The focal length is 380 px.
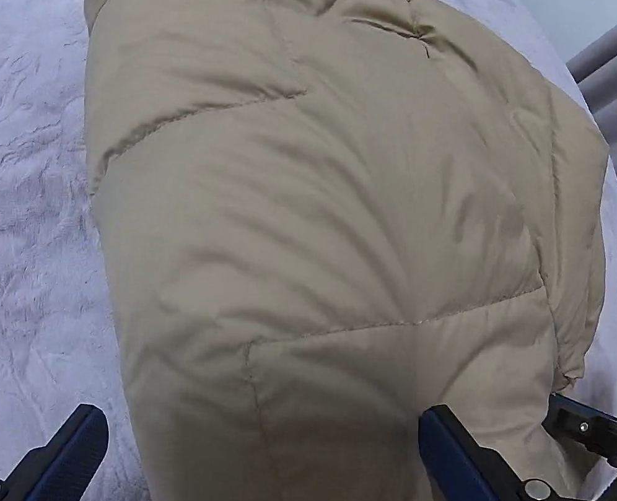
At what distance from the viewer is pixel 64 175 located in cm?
17.3

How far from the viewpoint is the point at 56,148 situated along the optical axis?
0.576 feet

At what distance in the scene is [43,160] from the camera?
0.171 metres

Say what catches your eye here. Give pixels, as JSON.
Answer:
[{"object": "tan puffer jacket", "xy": [320, 199]}]

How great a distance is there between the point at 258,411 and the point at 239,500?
2.9 cm

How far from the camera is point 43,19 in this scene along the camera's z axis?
0.672 feet

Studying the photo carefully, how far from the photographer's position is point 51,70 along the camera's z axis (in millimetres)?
189

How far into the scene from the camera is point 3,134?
16.6cm

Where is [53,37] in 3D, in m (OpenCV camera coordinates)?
(-0.173, -0.163, 0.199)

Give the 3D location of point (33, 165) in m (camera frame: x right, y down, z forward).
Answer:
(-0.148, -0.053, 0.168)

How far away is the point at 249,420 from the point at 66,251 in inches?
5.29

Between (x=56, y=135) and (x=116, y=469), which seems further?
(x=56, y=135)

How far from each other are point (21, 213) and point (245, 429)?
16.6cm

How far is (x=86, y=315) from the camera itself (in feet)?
0.506

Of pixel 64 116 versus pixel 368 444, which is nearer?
pixel 368 444

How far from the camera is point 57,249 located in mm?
160

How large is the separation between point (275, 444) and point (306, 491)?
1.8 centimetres

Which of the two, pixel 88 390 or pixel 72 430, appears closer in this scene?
pixel 72 430
